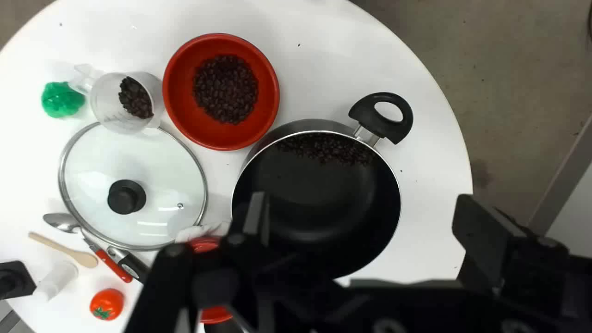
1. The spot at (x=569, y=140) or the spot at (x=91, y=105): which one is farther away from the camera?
The spot at (x=569, y=140)
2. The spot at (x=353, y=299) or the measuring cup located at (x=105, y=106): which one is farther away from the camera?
The measuring cup located at (x=105, y=106)
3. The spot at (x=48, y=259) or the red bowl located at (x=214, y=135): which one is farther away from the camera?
The spot at (x=48, y=259)
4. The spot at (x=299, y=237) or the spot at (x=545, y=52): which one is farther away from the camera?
The spot at (x=545, y=52)
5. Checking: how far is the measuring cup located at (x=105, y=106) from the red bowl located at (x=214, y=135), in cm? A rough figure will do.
Approx. 20 centimeters
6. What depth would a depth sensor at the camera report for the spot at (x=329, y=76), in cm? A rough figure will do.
Approx. 52 centimeters
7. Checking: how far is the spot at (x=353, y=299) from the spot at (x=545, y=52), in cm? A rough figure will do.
Approx. 151 centimeters
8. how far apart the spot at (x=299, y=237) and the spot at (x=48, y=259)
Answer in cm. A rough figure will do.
Approx. 47 centimeters
